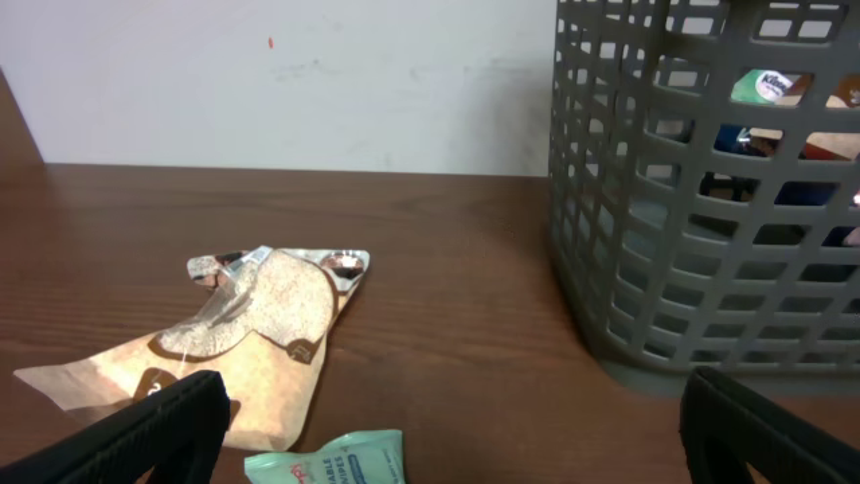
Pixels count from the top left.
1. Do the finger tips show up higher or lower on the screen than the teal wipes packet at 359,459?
The finger tips are higher in the photo.
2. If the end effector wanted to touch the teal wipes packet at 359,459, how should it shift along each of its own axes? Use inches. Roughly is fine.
1 inch left, 5 inches down and 3 inches forward.
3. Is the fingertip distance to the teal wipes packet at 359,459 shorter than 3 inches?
No.
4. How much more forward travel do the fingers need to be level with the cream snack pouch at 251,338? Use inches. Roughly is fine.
Approx. 7 inches.
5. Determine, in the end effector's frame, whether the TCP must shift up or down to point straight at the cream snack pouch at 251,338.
Down.
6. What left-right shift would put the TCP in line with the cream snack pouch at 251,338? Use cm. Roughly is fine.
13 centimeters left.
